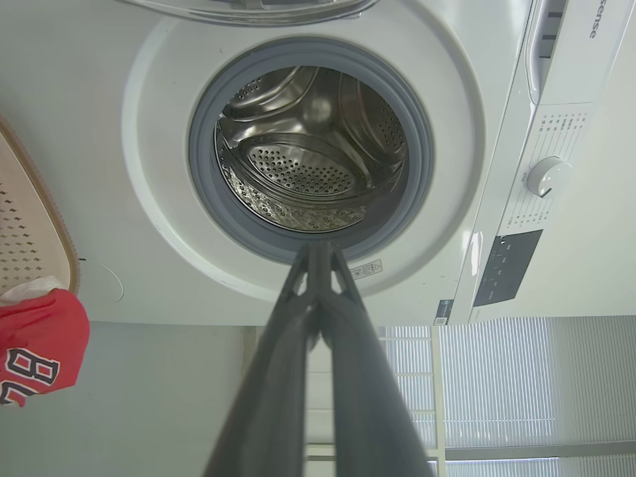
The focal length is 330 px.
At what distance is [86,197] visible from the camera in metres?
0.486

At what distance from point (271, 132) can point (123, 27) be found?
0.207 metres

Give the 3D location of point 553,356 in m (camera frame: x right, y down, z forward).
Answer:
(1.411, 0.710, 1.876)

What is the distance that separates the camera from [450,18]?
336 millimetres

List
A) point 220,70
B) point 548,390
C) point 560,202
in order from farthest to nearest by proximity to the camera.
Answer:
point 548,390 → point 560,202 → point 220,70

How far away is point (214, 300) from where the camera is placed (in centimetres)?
59.4

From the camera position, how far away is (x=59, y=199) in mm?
489

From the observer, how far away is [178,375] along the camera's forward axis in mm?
1084

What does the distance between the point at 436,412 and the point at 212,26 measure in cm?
211.4

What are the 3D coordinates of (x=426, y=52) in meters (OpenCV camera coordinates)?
(0.128, -0.221, 0.372)

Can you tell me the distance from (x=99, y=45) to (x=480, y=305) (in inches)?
27.01

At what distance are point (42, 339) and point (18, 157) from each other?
0.711 ft

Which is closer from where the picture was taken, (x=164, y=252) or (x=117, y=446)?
(x=164, y=252)

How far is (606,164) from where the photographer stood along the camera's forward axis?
1.483 feet

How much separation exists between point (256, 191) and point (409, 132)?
248mm

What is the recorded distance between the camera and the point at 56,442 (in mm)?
613

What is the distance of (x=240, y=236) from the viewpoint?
535mm

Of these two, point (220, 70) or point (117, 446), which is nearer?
point (220, 70)

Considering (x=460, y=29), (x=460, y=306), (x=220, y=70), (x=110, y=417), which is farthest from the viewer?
(x=110, y=417)

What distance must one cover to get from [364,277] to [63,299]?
0.422m

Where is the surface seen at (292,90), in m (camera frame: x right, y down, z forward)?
(-0.036, -0.203, 0.441)

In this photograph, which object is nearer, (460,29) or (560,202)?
(460,29)

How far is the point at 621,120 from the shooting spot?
0.413 metres
